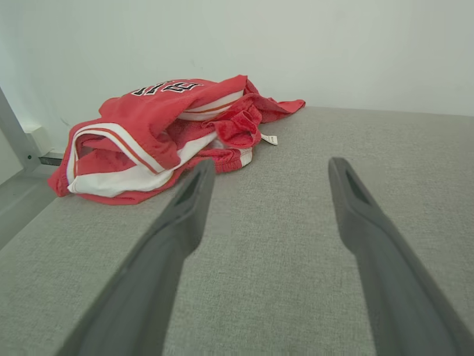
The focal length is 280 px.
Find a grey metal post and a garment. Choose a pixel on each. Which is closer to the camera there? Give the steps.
Grey metal post: at (4, 111), depth: about 73.6 cm
Garment: at (158, 135), depth: about 28.6 cm
Depths: 28.6 < 73.6
Closer to the camera: garment
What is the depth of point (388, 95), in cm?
63.2
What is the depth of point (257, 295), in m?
0.217
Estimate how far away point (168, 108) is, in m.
0.284
